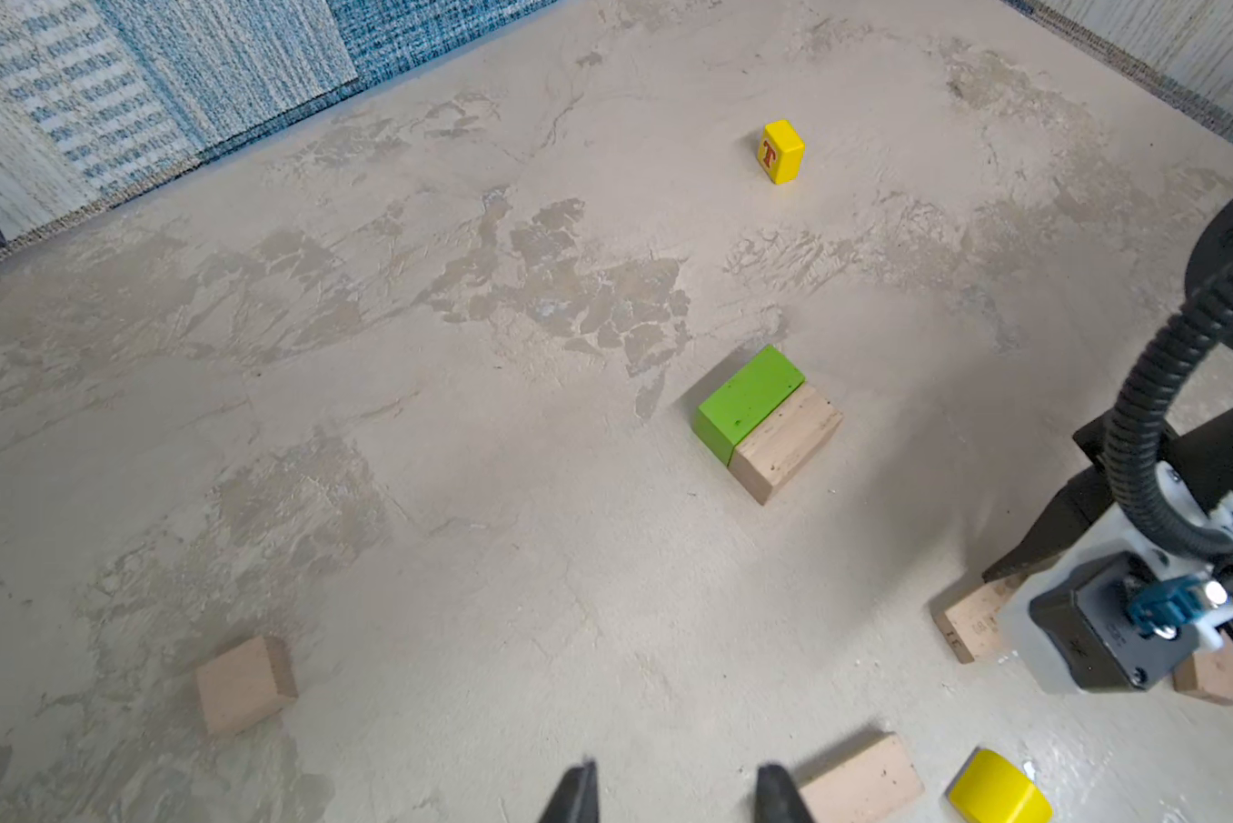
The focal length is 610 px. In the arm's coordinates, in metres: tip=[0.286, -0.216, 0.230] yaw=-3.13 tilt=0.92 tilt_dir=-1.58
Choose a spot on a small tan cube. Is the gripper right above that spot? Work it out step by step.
Small tan cube: at (249, 676)
Where the gripper would land: (658, 721)
Gap right in the picture ~ -0.185 m
Gap up in the picture ~ 0.018 m
Picture right, in the arm's axes = (cos(yaw), sin(yaw)) = (cos(-3.13), sin(-3.13)) = (-1.000, -0.012)
Picture up, in the arm's axes = (-sin(yaw), cos(yaw)) = (0.012, -1.000)
Move = gap right * picture right + gap up * picture up = -0.185 * (-1.000, -0.012) + 0.018 * (0.012, -1.000) = (0.185, -0.016) m
New position = tip + move = (0.286, -0.216) + (0.185, -0.016) = (0.471, -0.232) m
Length of the move = sqrt(0.185**2 + (-0.016)**2) = 0.186 m
Lined up (within 0.02 m)? 0.186 >= 0.02, so no
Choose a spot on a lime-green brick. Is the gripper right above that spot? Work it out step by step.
Lime-green brick: at (770, 376)
Where the gripper would land: (658, 721)
Gap right in the picture ~ 0.062 m
Gap up in the picture ~ 0.164 m
Picture right, in the arm's axes = (cos(yaw), sin(yaw)) = (cos(-3.13), sin(-3.13)) = (-1.000, -0.012)
Picture up, in the arm's axes = (-sin(yaw), cos(yaw)) = (0.012, -1.000)
Move = gap right * picture right + gap up * picture up = 0.062 * (-1.000, -0.012) + 0.164 * (0.012, -1.000) = (-0.060, -0.165) m
New position = tip + move = (0.286, -0.216) + (-0.060, -0.165) = (0.226, -0.381) m
Length of the move = sqrt((-0.060)**2 + (-0.165)**2) = 0.176 m
Lined up (within 0.02 m)? 0.176 >= 0.02, so no
